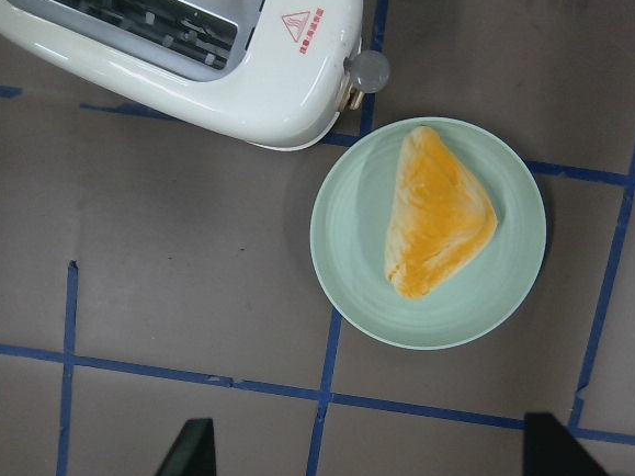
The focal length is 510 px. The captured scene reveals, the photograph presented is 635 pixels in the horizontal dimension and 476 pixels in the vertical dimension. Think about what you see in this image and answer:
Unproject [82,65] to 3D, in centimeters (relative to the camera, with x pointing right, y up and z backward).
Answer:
(-13.4, 9.9, -29.4)

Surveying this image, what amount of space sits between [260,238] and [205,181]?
0.233 feet

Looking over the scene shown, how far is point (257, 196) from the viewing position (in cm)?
45.8

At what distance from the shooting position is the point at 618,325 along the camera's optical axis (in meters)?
0.441

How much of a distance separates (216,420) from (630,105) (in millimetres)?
466

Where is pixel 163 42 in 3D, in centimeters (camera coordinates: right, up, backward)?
(-9.6, 12.2, -31.9)

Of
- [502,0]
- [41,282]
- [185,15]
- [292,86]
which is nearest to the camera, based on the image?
[292,86]

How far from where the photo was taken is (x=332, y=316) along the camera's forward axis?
46.7 cm

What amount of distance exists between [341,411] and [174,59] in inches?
13.42

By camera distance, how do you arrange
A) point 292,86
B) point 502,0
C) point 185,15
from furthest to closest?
point 502,0 → point 185,15 → point 292,86

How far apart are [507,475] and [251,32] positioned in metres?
0.443

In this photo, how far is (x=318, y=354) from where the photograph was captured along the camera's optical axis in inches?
18.63

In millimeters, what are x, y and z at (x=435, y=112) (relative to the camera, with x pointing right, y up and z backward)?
(102, 108, -432)

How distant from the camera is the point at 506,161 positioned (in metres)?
0.418

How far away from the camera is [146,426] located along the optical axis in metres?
0.500

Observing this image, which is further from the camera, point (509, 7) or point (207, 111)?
point (509, 7)

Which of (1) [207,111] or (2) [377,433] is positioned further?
(2) [377,433]

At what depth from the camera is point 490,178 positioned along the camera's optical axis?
0.425m

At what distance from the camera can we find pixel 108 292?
484 millimetres

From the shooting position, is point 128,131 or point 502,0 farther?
point 128,131

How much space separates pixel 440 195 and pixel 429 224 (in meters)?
0.024

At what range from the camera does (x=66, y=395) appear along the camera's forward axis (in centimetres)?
50.4

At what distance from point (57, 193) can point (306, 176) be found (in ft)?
0.760
